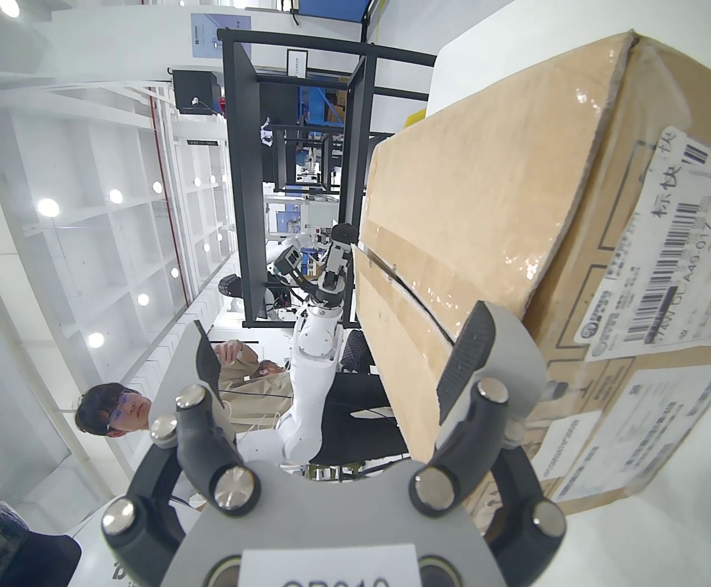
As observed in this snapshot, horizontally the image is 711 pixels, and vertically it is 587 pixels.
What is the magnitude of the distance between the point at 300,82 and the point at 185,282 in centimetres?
530.1

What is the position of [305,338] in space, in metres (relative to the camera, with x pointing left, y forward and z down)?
(0.083, 0.587, 0.096)

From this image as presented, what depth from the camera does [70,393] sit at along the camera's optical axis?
2692mm

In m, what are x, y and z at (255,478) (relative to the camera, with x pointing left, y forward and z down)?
(0.019, 0.058, 0.039)

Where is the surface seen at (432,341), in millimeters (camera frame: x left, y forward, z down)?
(-53, 160, 28)

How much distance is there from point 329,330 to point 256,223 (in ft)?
1.621

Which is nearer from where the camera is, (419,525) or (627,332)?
(419,525)

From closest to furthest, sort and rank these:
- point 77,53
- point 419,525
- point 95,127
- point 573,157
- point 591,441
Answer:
point 419,525 < point 573,157 < point 591,441 < point 77,53 < point 95,127

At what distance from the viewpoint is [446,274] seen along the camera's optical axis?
14.4cm

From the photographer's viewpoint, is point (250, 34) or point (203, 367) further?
point (250, 34)

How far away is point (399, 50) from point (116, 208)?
4.847 metres

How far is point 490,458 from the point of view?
0.064 metres

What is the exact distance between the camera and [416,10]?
2017mm

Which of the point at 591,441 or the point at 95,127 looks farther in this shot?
the point at 95,127

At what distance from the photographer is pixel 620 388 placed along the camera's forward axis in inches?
4.51

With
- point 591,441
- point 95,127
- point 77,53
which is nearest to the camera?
point 591,441

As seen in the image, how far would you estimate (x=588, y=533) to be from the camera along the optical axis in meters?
0.215

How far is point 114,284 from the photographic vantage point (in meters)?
3.942

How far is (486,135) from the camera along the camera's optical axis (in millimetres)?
113

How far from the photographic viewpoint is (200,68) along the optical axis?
317.7cm

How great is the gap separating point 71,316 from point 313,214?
326.6 centimetres

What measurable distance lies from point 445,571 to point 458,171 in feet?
0.495

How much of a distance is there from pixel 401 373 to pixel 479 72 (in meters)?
0.446
